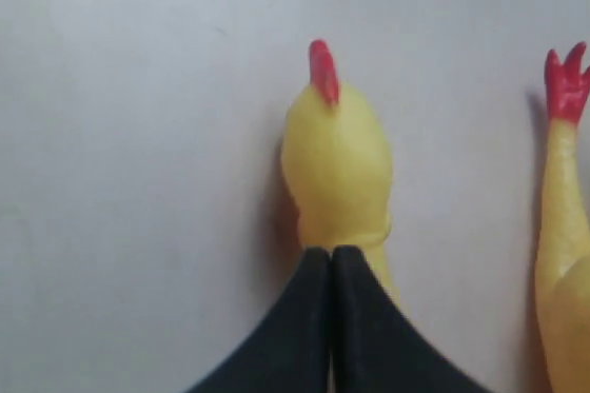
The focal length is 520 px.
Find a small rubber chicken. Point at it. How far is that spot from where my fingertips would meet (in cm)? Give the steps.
Where the fingertips would meet: pixel (328, 284), depth ≈ 12.0 cm
Small rubber chicken: pixel (336, 150), depth ≈ 16.3 cm
Forward = object depth - fingertip depth = 16.3 - 12.0 = 4.3 cm
Right of the fingertips ≈ 0.2 cm
Down from the fingertips ≈ -3.1 cm
Total distance = √(forward² + right² + down²) = √(4.3² + 0.2² + (-3.1)²) = 5.3 cm
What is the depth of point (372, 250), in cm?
17.0
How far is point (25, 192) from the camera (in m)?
0.168
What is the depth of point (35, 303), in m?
0.162
